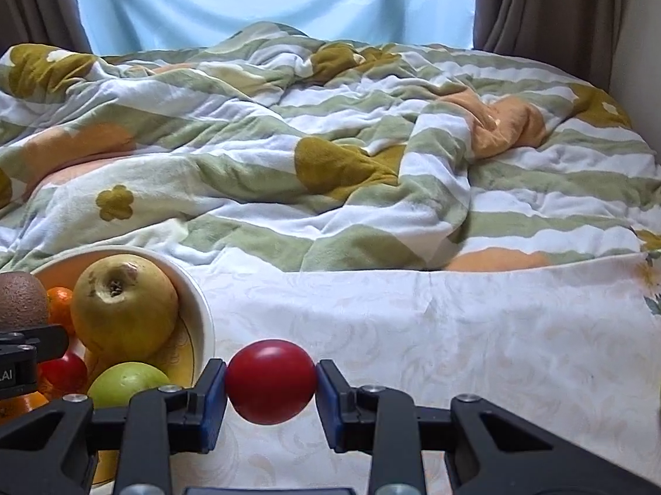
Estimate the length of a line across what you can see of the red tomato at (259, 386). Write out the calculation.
Physical size: about 2.9 cm
Edges: (231, 402), (312, 359)
Size in the image = sqrt((312 - 231)^2 + (402 - 359)^2) = 92 px
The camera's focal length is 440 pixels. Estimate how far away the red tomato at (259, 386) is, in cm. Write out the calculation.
Depth = focal length * physical size / size in the image = 440 * 2.9 / 92 = 13.9 cm
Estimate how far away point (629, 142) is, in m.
0.640
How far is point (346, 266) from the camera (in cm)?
48.9
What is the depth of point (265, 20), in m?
1.154
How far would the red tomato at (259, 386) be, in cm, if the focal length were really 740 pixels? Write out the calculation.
Depth = focal length * physical size / size in the image = 740 * 2.9 / 92 = 23.3 cm
